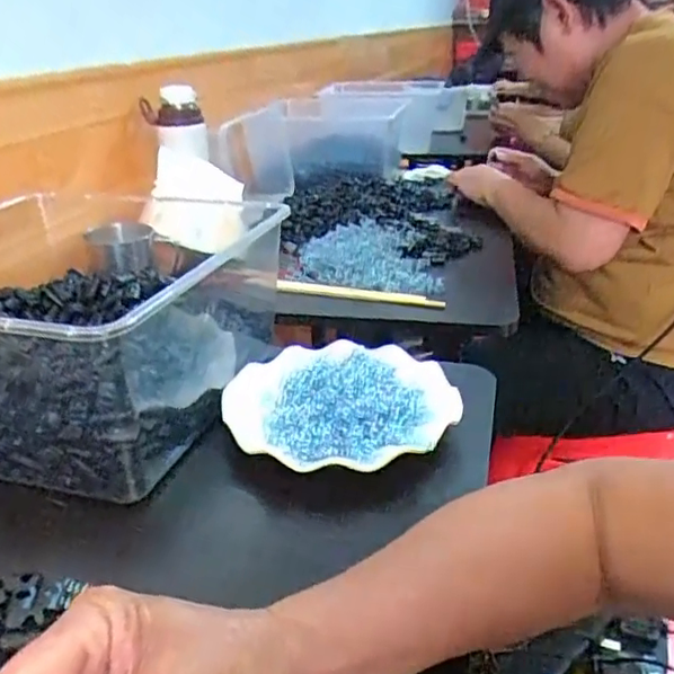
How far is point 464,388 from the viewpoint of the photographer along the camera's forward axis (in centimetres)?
55.8

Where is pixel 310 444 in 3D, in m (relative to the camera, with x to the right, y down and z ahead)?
(-0.019, 0.076, 0.470)

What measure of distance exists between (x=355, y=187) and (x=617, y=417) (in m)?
0.56

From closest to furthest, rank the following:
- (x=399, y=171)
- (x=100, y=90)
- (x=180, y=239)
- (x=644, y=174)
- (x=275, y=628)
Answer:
(x=275, y=628) < (x=180, y=239) < (x=100, y=90) < (x=644, y=174) < (x=399, y=171)

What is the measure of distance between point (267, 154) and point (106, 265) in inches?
21.21

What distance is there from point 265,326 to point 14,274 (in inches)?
10.32

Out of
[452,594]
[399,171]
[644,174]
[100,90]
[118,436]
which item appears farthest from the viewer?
[399,171]

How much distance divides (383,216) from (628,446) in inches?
20.25

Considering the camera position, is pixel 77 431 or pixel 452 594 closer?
pixel 452 594

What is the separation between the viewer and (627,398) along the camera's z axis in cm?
97.8

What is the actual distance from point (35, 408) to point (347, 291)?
1.388ft

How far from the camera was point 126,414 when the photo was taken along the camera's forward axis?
0.44 m

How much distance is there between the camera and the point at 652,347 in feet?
3.04

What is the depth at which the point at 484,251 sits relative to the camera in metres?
0.95

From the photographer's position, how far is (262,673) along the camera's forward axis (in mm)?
257

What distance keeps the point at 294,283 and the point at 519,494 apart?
519 mm

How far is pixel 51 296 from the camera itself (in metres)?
0.63

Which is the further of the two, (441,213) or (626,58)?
(441,213)

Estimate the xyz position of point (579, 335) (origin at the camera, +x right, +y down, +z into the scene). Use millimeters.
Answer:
(362, -3, 991)

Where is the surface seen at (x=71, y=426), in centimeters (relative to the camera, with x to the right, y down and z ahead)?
(-17.5, 5.9, 43.8)

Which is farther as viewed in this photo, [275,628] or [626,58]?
[626,58]

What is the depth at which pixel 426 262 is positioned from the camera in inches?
35.26

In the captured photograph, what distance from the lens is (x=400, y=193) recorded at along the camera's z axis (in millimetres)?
1176
